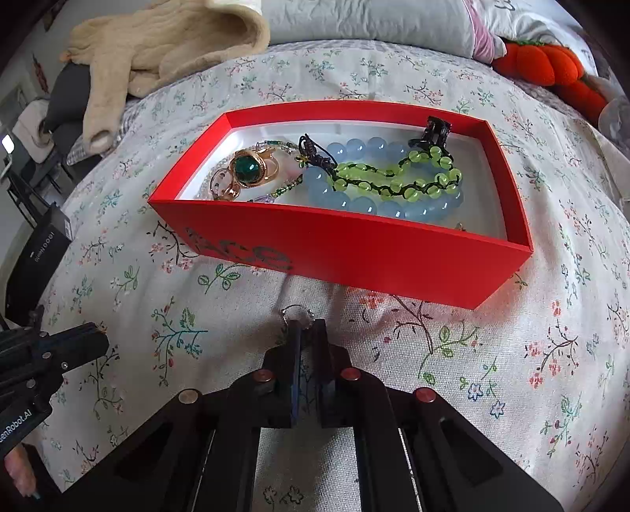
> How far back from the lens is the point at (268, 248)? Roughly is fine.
Roughly 0.11 m from the viewpoint.
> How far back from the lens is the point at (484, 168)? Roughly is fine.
Roughly 0.09 m from the viewpoint.
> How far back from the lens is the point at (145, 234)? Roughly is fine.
Roughly 0.17 m from the viewpoint.
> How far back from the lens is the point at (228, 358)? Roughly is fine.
Roughly 0.12 m from the viewpoint.
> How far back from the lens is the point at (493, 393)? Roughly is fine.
Roughly 0.08 m from the viewpoint.
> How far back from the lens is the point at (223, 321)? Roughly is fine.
Roughly 0.13 m from the viewpoint.
